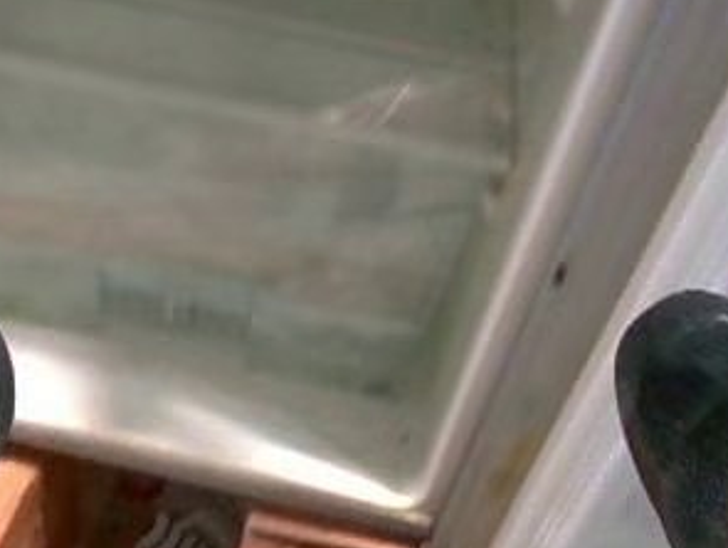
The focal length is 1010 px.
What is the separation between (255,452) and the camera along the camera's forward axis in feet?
2.221

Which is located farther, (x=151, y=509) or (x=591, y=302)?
(x=151, y=509)

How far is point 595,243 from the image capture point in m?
0.433

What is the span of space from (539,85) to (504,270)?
3.95 inches

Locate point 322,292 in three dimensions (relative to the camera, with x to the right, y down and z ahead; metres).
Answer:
(-0.029, 0.013, 0.670)

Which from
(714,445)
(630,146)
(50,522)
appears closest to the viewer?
(714,445)

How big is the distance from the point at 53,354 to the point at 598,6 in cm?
44.5

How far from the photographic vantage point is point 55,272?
0.688 m

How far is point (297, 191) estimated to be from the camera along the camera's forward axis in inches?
24.09

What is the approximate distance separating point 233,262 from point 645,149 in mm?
331

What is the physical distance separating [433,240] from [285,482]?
0.190 metres

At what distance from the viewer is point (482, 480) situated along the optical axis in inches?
21.57

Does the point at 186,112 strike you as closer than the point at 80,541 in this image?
Yes

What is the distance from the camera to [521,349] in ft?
1.634

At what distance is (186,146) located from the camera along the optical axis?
1.973 feet

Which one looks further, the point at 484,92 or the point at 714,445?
the point at 484,92

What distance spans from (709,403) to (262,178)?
53.3 cm

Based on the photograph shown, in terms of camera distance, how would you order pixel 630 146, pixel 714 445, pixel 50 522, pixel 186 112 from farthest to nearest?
pixel 50 522
pixel 186 112
pixel 630 146
pixel 714 445

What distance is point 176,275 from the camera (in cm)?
67.7

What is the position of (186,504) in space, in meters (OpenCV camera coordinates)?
(-0.162, 0.211, 0.902)

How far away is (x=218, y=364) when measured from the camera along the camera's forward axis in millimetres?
721

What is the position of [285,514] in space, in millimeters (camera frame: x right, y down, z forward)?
(-55, 168, 693)

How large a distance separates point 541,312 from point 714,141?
0.502ft
